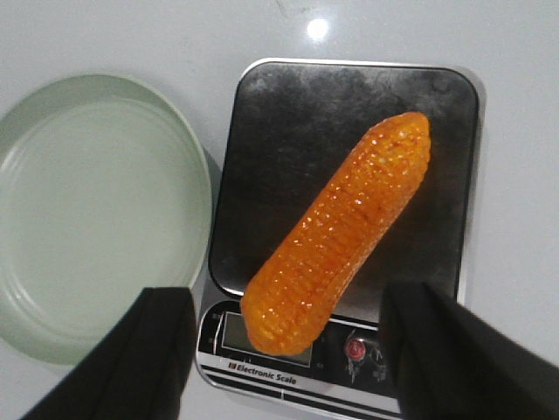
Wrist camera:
How far is the point at (307, 85) from me, looking through this camera?
Answer:
248 mm
How far is the point at (225, 269) from me, looking through this camera?
Answer:
249 mm
How far is the point at (413, 79) from me, looking through this camera?
Answer:
234 mm
